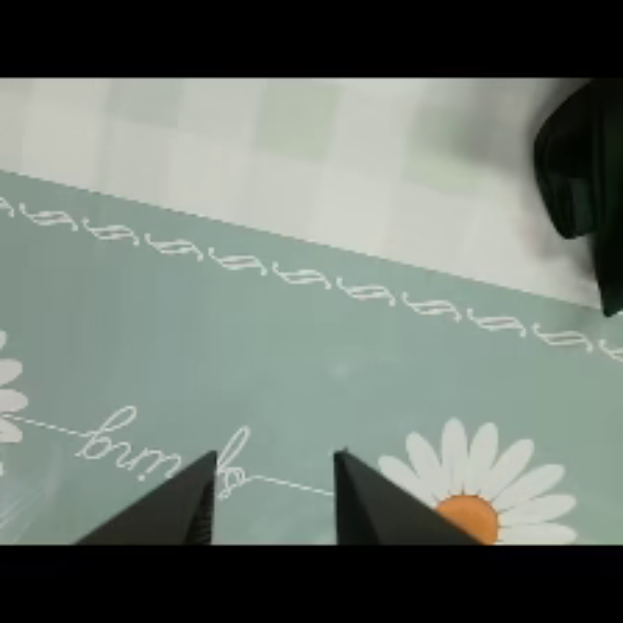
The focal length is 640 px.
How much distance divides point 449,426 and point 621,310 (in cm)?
10.7

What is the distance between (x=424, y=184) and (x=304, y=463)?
0.541 ft

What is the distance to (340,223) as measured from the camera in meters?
0.34

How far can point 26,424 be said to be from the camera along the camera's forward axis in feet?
1.22

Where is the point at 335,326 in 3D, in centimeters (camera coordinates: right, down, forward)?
(3.5, -1.1, 34.7)

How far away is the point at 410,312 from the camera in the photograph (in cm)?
34.3

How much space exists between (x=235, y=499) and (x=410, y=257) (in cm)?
16.8

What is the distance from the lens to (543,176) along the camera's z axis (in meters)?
0.32

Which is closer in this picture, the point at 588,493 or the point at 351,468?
the point at 351,468

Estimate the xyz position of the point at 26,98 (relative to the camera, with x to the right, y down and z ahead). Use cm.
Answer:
(-13.0, -13.2, 34.0)

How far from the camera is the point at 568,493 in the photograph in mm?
352

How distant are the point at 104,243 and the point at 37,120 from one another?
0.07 meters

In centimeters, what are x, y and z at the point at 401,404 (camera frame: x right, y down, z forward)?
(7.2, 3.2, 35.1)

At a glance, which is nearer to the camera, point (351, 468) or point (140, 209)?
point (351, 468)

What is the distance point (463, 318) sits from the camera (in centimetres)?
34.1

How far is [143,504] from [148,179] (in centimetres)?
23.3

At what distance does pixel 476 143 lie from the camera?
32.7 cm

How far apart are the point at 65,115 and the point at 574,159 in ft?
0.85

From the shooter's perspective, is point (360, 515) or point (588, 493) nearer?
point (360, 515)

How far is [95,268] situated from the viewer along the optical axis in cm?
35.2

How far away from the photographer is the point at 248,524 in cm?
37.1
